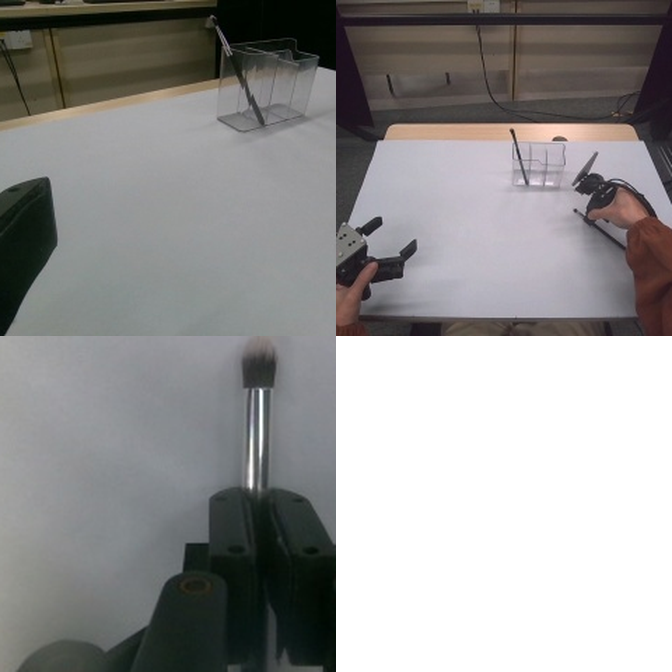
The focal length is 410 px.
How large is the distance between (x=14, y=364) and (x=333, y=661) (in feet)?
0.32

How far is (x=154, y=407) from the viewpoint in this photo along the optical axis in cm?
10.2

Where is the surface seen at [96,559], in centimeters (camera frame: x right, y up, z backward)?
(-1.9, -1.5, -11.5)

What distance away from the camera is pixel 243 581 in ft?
0.23

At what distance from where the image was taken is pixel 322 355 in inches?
3.61

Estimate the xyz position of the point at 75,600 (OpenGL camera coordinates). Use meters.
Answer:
(-0.025, -0.027, -0.119)

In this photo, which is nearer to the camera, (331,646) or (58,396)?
(331,646)

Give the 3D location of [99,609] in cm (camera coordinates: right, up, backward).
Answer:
(-1.9, -3.0, -11.9)

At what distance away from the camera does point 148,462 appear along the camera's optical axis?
105 millimetres

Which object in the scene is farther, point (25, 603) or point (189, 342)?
point (25, 603)

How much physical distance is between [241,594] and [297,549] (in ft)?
0.04

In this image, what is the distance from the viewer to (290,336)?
92mm

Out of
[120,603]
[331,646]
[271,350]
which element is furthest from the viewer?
[120,603]

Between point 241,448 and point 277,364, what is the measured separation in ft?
0.07

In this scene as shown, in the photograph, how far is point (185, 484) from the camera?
105 mm

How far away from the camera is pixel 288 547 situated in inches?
2.73

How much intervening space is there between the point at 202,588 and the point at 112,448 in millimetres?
53

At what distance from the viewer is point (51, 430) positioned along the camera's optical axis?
108mm

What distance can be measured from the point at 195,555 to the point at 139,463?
0.106 feet

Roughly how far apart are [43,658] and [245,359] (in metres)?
0.07

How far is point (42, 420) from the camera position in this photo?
0.352 ft

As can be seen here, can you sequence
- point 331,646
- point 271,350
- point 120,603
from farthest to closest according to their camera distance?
point 120,603 > point 271,350 > point 331,646

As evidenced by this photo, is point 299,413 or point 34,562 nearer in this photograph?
point 299,413
